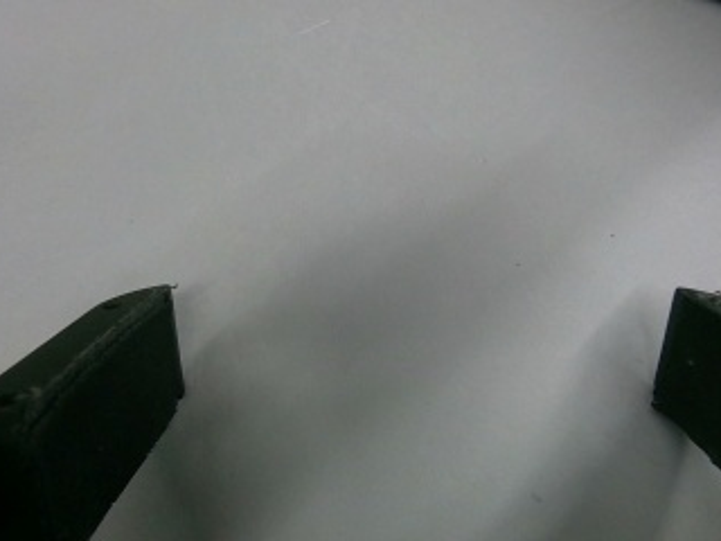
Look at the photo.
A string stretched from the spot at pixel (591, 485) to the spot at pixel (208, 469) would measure 0.083 m.
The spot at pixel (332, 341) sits 0.118 m from the camera.
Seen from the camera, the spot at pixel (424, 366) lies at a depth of 0.114 m.
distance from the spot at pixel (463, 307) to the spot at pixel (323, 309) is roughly 0.034 m
